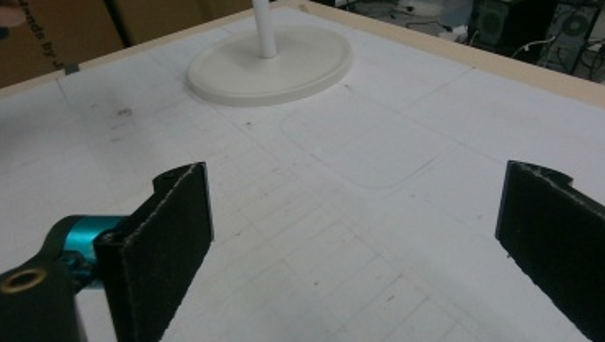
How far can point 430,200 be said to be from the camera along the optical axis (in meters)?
0.250

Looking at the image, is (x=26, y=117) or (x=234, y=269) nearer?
(x=234, y=269)

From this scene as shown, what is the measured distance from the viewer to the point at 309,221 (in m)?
0.250

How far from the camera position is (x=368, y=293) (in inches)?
7.99

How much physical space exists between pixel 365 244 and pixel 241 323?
0.089 m

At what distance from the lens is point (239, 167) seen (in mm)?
307

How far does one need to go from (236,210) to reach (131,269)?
20.5 cm

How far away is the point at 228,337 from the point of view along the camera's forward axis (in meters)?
0.195

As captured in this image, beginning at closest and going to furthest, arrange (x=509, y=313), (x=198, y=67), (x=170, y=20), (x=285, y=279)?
1. (x=509, y=313)
2. (x=285, y=279)
3. (x=198, y=67)
4. (x=170, y=20)

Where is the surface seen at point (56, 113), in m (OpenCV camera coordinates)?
(-0.290, -0.068, 0.426)

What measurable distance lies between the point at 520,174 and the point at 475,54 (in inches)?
16.04

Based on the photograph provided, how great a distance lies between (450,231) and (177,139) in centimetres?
26.2

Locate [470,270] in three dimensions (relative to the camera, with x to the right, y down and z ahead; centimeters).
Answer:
(9.9, 5.9, 20.4)

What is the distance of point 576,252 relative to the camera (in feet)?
0.228

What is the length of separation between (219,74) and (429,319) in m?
0.350

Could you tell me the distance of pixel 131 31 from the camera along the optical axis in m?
1.503

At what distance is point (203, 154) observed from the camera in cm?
32.8

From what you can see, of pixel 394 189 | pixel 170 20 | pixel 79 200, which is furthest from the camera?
pixel 170 20

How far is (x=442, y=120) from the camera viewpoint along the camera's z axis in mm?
323

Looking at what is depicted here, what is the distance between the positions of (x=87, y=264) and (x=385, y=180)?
0.751 ft

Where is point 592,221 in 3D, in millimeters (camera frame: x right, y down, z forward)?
(56, 10, 65)

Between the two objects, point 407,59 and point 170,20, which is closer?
point 407,59

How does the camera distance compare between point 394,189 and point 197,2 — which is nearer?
point 394,189
